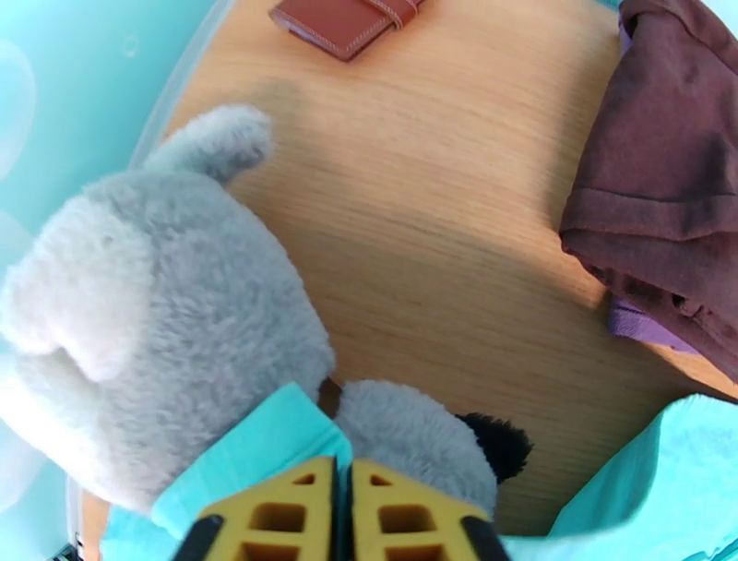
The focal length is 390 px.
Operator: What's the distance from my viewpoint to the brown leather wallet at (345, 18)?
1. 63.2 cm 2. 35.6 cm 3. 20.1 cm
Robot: 3. 20.1 cm
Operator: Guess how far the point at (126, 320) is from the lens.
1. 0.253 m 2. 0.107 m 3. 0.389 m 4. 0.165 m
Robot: 2. 0.107 m
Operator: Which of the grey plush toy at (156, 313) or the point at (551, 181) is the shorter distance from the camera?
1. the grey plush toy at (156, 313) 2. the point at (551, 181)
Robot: 1. the grey plush toy at (156, 313)
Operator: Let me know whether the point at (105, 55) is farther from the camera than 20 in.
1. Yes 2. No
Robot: 2. No
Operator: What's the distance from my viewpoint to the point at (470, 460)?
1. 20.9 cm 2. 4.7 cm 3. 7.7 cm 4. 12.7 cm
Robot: 4. 12.7 cm
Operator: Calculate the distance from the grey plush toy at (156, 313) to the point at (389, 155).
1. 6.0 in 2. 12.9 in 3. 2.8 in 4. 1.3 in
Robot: 1. 6.0 in
